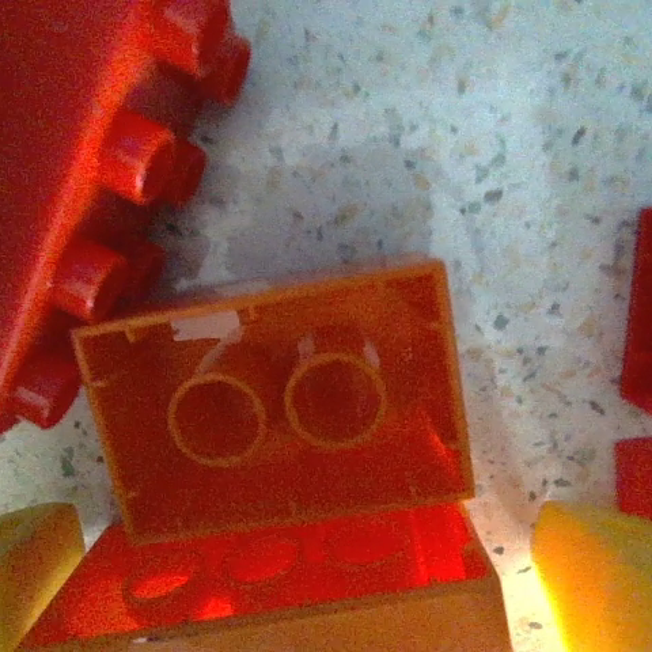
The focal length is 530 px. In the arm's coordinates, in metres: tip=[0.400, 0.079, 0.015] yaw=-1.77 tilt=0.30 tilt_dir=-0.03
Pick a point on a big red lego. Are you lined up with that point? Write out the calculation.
Big red lego: at (25, 204)
Spot straight below the gripper: (306, 528)
Gap right in the picture ≈ -0.028 m
Gap up in the picture ≈ 0.053 m
Picture right, in the arm's axes = (cos(yaw), sin(yaw)) = (cos(-1.77), sin(-1.77)) = (-0.198, -0.980)
Picture up, in the arm's axes = (-sin(yaw), cos(yaw)) = (0.980, -0.198)
Move = gap right · picture right + gap up · picture up = -0.028 · (-0.198, -0.980) + 0.053 · (0.980, -0.198) = (0.057, 0.017) m
New position = tip + move = (0.400, 0.079) + (0.057, 0.017) = (0.457, 0.096) m
Distance to move = √(0.057² + 0.017²) = 0.059 m
Lined up (within 0.02 m)? 0.059 ≥ 0.02, so no
